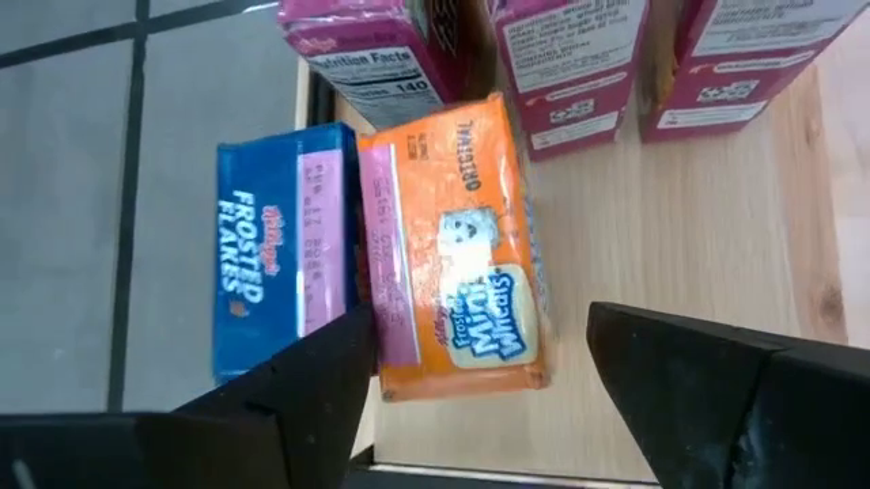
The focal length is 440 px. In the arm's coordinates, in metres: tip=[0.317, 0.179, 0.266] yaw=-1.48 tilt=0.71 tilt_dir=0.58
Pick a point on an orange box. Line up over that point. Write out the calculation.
Orange box: pixel (462, 258)
Where the gripper would land: (479, 325)
Offset right in the image ~ 0.002 m
Offset up in the image ~ 0.014 m
Image right, in the arm's axes = (cos(yaw), sin(yaw)) = (cos(-1.48), sin(-1.48)) = (0.091, -0.996)
Image up, in the arm's axes = (-sin(yaw), cos(yaw)) = (0.996, 0.091)
Move = offset right * image right + offset up * image up = 0.002 * (0.091, -0.996) + 0.014 * (0.996, 0.091) = (0.014, -0.001) m
Target = tip + move = (0.317, 0.179) + (0.014, -0.001) = (0.331, 0.178) m
Length of the move = sqrt(0.014**2 + (-0.001)**2) = 0.014 m
Lined up already (within 0.02 m)? 0.014 < 0.02, so yes
